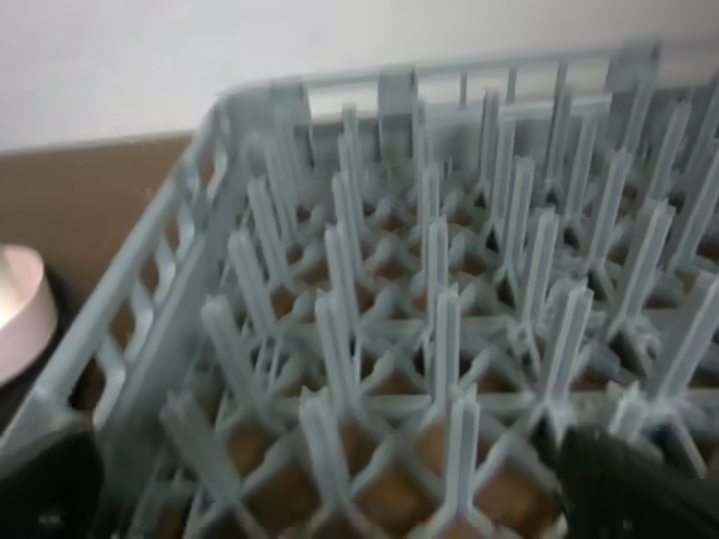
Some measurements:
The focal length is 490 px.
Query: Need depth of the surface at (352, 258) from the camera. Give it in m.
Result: The surface at (352, 258) sits about 0.333 m away.
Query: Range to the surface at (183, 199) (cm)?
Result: It's about 31.2 cm away.
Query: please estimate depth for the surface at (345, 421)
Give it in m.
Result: Approximately 0.268 m.
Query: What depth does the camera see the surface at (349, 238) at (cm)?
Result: The depth is 32.1 cm.
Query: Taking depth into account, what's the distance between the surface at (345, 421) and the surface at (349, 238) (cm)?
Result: Around 11.7 cm, point to point.
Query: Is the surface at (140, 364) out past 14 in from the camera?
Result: No.
